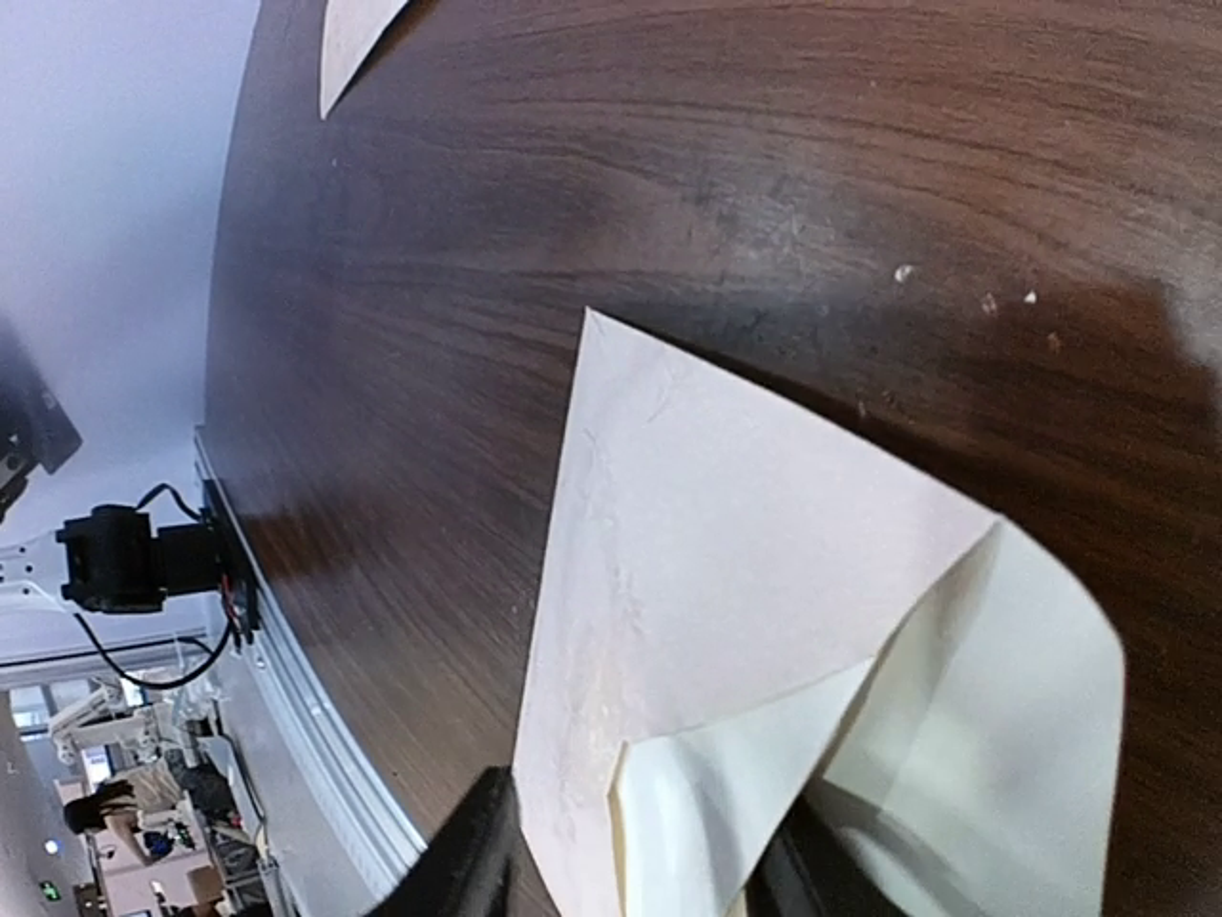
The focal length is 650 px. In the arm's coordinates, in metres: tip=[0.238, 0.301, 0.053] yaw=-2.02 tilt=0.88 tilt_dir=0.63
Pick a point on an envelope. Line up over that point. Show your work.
Envelope: pixel (778, 619)
Where the gripper would land: (706, 761)
Gap right in the image ≈ 0.007 m
Gap up in the image ≈ 0.025 m
Image right, in the arm's axes = (cos(yaw), sin(yaw)) = (cos(-2.02), sin(-2.02)) = (-0.434, -0.901)
Image up, in the arm's axes = (-sin(yaw), cos(yaw)) = (0.901, -0.434)
Move = gap right × image right + gap up × image up = 0.007 × (-0.434, -0.901) + 0.025 × (0.901, -0.434) = (0.019, -0.017) m
New position = tip + move = (0.238, 0.301) + (0.019, -0.017) = (0.257, 0.284) m
Distance to move = √(0.019² + (-0.017)²) = 0.025 m
Lined up to begin with (within 0.02 m)? 0.025 ≥ 0.02, so no
